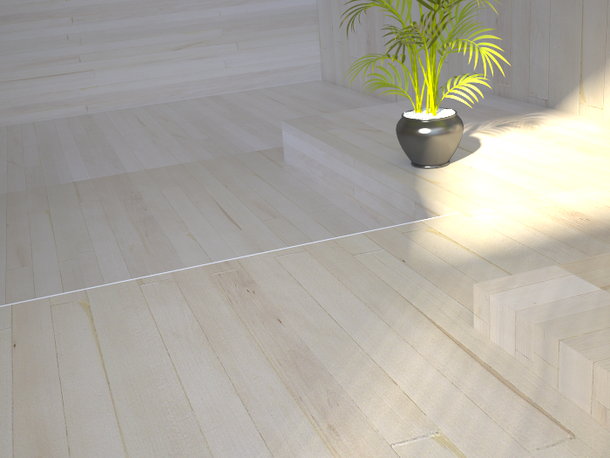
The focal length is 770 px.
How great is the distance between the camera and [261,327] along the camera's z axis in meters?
2.17

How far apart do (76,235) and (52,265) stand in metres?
0.40

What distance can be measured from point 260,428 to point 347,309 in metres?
0.61

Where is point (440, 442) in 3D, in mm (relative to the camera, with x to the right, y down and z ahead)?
(278, 439, 1625)

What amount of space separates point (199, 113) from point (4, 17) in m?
1.91

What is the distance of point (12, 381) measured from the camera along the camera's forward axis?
1972 millimetres

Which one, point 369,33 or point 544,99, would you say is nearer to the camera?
point 544,99

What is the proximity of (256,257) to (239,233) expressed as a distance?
104 cm

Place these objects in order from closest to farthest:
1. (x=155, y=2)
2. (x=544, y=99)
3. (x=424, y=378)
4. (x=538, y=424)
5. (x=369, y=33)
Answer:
(x=538, y=424)
(x=424, y=378)
(x=544, y=99)
(x=369, y=33)
(x=155, y=2)

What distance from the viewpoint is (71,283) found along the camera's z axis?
324 centimetres

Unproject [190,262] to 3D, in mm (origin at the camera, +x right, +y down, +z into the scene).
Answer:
(-506, 146, 3379)

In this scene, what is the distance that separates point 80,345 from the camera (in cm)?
213

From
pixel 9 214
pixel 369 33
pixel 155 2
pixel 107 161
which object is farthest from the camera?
pixel 155 2

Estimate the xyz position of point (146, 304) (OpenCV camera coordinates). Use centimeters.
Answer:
(-49, 23, 236)

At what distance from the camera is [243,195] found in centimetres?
425

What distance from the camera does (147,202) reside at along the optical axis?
4263 mm

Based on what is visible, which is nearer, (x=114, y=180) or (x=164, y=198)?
(x=164, y=198)

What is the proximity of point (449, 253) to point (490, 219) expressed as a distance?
0.35 meters

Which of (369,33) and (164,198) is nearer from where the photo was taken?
(164,198)

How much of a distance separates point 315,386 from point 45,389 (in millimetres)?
684

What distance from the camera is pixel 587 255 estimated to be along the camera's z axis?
2.48 meters

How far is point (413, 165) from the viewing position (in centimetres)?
357

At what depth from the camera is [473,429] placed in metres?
1.66
